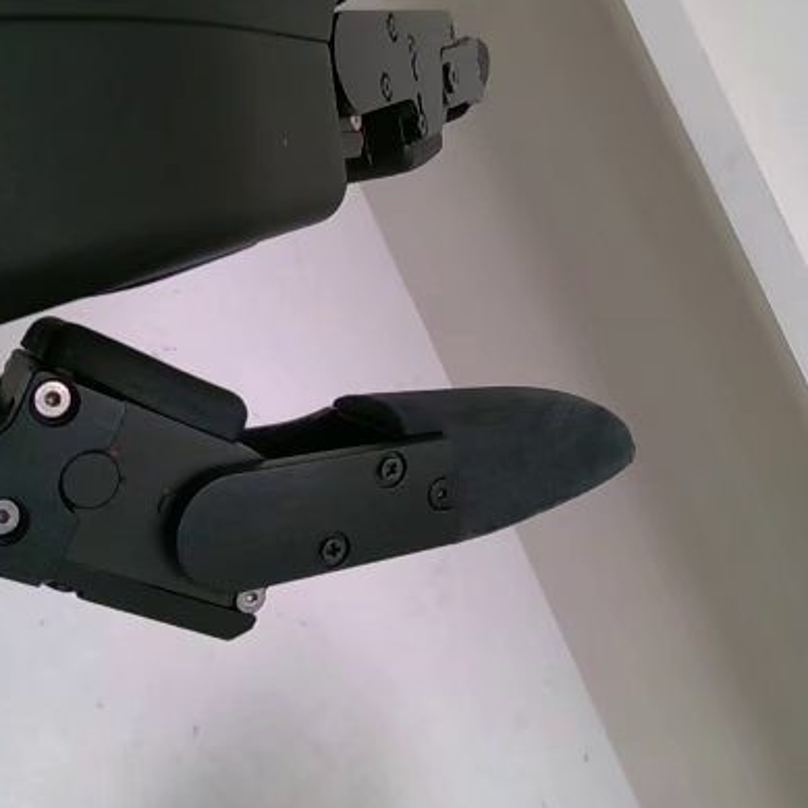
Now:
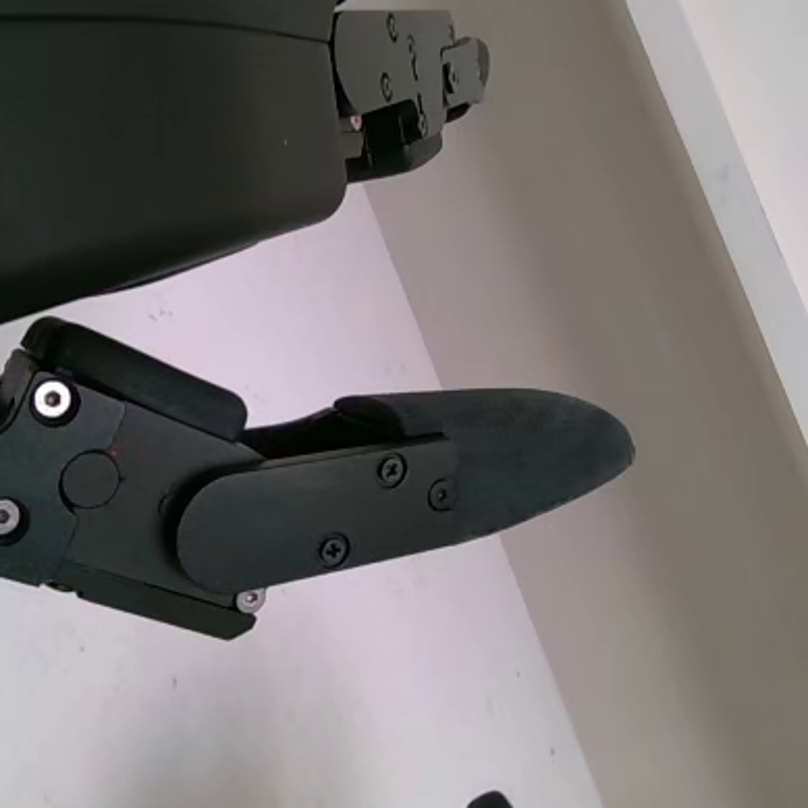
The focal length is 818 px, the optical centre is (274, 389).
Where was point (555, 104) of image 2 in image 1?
[555, 101]
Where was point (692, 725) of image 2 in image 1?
[728, 723]
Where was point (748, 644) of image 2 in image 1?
[781, 639]
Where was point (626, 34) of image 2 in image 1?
[623, 26]
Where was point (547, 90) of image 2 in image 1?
[545, 87]
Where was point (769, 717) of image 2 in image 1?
[807, 711]
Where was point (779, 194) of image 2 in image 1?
[790, 179]
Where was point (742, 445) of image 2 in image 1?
[764, 437]
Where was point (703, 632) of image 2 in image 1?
[734, 628]
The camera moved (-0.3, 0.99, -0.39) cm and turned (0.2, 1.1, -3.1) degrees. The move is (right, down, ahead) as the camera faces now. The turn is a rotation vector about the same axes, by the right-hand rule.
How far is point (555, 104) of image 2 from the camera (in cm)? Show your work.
Match in image 1: (555, 101)
Lens distortion: small
Without the rotation = (555, 101) rotated by (-0.2, -1.1, 3.1) degrees = (552, 121)
Parallax in y = 121 - 104 = 17 px
Pixels from centre = 121 - 389 = -268 px
Depth = (focal length * move down - pixels from centre * move ahead) / parallax = (818 * 0.99 - (-268) * (-0.39)) / 17 = (809.82 - 104.52) / 17 = 705.3 / 17 = 41.5 cm
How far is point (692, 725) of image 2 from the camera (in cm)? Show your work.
Match in image 1: (728, 723)
Lens distortion: small
Without the rotation = (728, 723) rotated by (-0.2, -1.1, 3.1) degrees = (690, 746)
Parallax in y = 746 - 725 = 21 px
Pixels from centre = 746 - 389 = 357 px
Depth = (focal length * move down - pixels from centre * move ahead) / parallax = (818 * 0.99 - 357 * (-0.39)) / 21 = (809.82 - (-139.23)) / 21 = 949.05 / 21 = 45.2 cm
